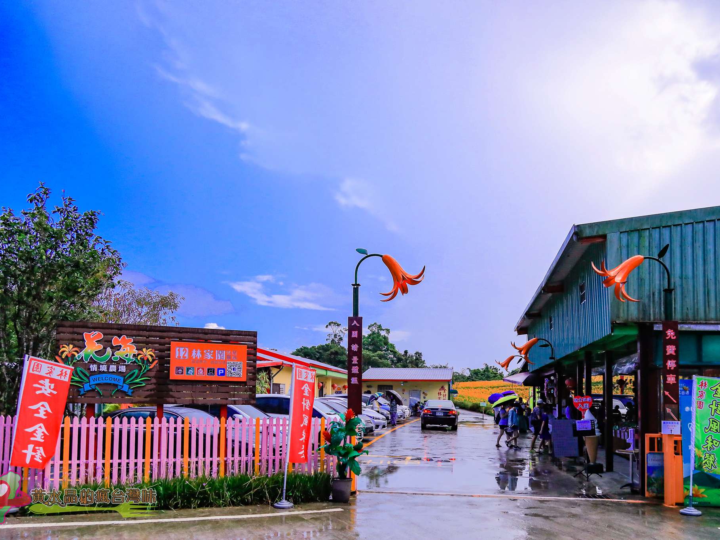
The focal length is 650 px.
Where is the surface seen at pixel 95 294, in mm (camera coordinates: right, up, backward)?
(-5560, -526, -13779)

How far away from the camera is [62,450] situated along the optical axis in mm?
10006

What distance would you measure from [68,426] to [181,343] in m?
2.38

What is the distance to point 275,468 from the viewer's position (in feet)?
34.6

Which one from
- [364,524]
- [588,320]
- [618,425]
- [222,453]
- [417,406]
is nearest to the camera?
[364,524]

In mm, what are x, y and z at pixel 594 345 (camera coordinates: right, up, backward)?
(5782, -1855, -15863)

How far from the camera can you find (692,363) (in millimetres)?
12411

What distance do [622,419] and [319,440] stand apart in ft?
56.9

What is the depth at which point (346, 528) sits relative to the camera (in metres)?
8.42

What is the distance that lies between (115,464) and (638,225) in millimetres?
10524

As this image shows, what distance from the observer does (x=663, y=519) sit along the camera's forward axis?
30.6 feet

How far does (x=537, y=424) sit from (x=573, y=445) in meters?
4.76

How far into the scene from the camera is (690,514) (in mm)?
9583

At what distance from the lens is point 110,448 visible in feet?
32.6

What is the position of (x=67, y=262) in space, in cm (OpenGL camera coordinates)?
(-544, 13, -1218)

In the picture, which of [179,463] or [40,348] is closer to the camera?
[179,463]

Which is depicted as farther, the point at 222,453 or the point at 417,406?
the point at 417,406

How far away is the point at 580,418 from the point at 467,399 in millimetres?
44267

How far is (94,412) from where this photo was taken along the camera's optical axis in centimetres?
1298

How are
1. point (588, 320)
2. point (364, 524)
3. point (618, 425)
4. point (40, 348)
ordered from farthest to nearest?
1. point (618, 425)
2. point (588, 320)
3. point (40, 348)
4. point (364, 524)

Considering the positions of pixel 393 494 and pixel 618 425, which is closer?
pixel 393 494

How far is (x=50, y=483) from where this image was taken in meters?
9.53

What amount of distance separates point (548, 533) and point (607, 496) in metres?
3.64
